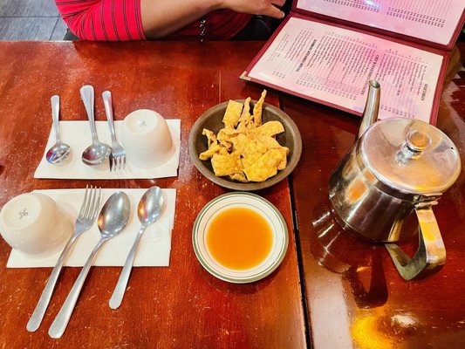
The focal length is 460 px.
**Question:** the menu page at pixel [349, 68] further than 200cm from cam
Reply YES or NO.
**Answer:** NO.

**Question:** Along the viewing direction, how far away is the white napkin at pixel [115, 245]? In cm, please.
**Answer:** 53.0cm.

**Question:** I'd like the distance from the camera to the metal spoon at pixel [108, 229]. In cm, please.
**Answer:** 53.7cm.

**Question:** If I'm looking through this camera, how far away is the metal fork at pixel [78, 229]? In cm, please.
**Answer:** 54.1cm.

